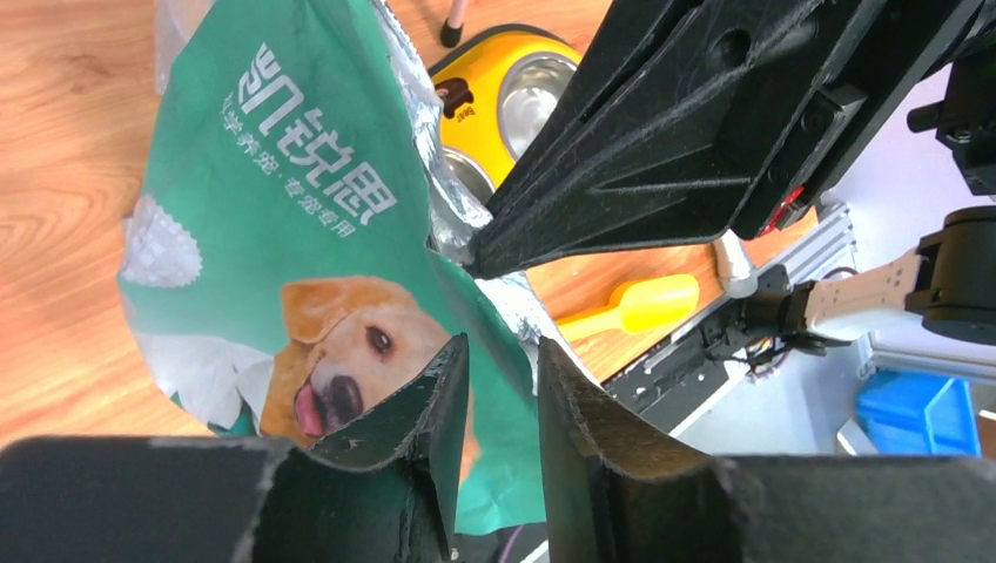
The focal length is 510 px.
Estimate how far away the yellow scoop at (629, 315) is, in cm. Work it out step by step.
Physical size ≈ 5.8 cm
Endpoints: (624, 284), (632, 333)
Size in pixels = √((632 - 624)² + (333 - 284)²) = 50 px
Distance from the camera = focal length × physical size / size in pixels = 510 × 5.8 / 50 = 59.2 cm
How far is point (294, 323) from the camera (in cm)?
20.7
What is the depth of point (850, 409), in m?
0.903
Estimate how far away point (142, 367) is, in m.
0.390
